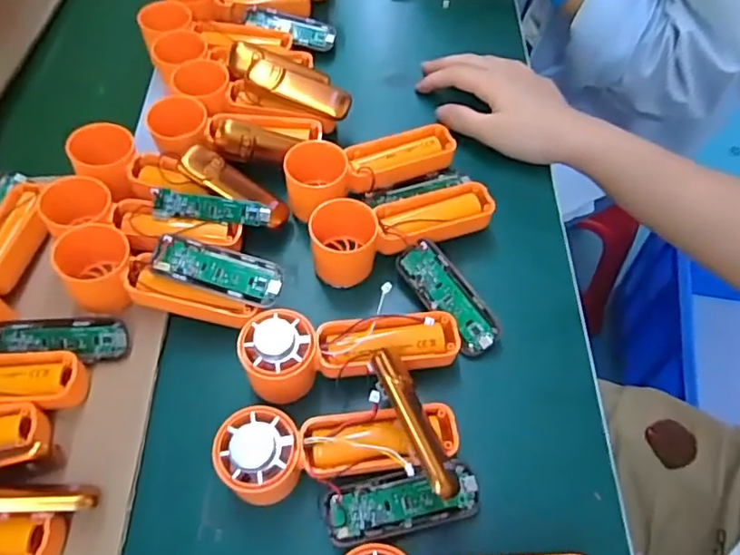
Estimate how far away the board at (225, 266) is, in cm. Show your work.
Edges: (154, 249), (281, 291)
Real size ≈ 8.5 cm
Size in pixels = √((281 - 154)² + (291 - 249)²) = 134 px
Focal length ≈ 560 px
Distance = focal length · real size / size in pixels = 560 · 8.5 / 134 = 35.5 cm
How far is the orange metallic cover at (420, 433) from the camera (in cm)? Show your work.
Edges: (380, 350), (453, 497)
Real size ≈ 8.5 cm
Size in pixels = √((453 - 380)² + (497 - 350)²) = 164 px
Distance = focal length · real size / size in pixels = 560 · 8.5 / 164 = 29.0 cm
